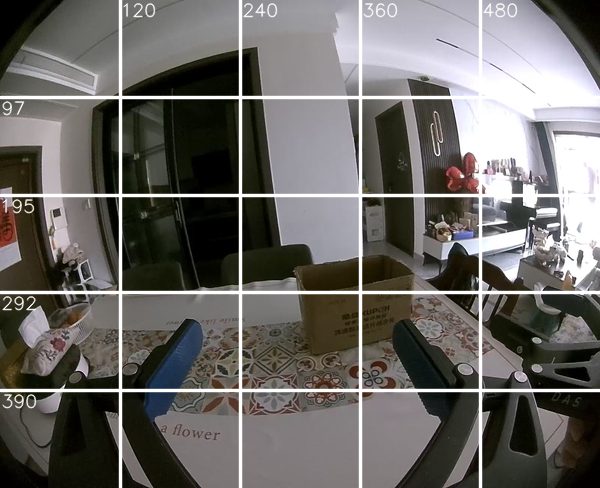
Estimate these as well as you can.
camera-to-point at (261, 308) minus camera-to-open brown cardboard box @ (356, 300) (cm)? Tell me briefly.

Approximately 26.2 centimetres.

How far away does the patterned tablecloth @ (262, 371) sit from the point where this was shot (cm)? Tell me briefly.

Roughly 42.3 centimetres from the viewpoint.

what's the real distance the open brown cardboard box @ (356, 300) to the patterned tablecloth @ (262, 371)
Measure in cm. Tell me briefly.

Looks like 23.6 centimetres.

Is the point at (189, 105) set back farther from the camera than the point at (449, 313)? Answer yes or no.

yes

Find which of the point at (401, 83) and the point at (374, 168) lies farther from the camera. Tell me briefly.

The point at (374, 168) sits farther back.

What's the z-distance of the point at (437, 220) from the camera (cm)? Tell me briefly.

Its depth is about 239.8 centimetres.

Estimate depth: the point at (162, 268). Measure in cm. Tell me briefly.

88.8 centimetres from the camera.

